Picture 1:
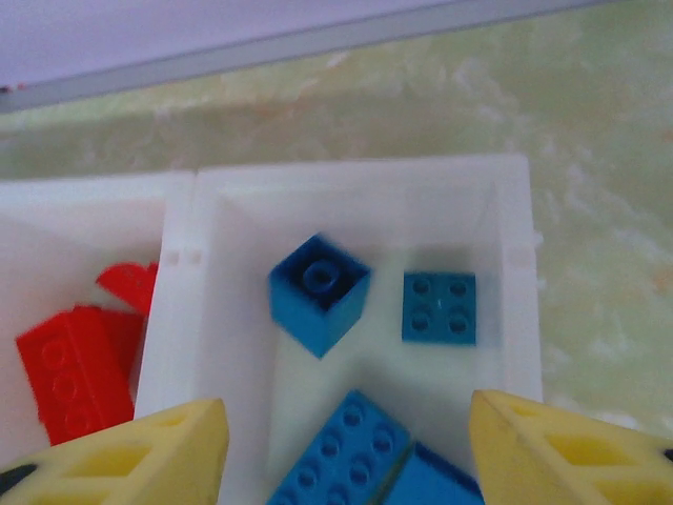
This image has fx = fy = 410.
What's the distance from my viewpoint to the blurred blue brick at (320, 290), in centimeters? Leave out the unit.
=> 16.6
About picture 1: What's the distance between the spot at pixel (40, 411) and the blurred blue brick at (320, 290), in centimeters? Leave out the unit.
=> 14.3
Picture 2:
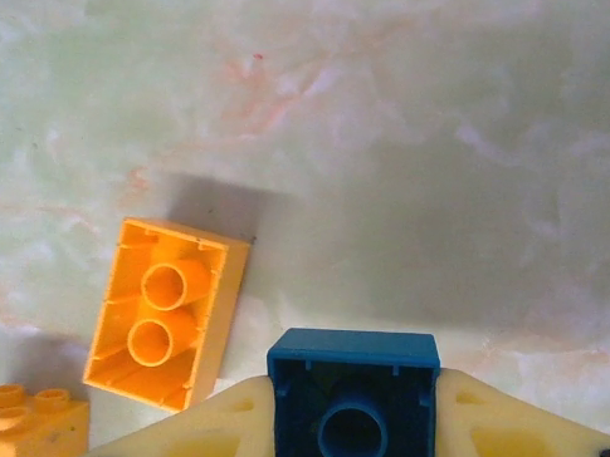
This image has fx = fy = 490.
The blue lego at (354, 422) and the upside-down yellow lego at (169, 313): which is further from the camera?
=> upside-down yellow lego
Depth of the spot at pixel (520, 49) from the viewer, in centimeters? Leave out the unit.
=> 13.9
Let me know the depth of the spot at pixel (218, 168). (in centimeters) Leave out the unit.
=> 15.9
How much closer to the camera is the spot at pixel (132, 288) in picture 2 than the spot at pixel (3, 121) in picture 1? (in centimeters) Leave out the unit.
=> 15.8
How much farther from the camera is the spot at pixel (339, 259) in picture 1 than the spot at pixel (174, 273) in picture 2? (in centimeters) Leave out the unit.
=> 2.7
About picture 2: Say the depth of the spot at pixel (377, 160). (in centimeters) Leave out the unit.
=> 14.8
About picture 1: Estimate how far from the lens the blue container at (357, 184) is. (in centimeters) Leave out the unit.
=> 14.4
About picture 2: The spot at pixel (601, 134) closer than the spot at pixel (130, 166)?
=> Yes.
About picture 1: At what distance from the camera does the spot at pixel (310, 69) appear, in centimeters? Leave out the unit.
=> 25.6
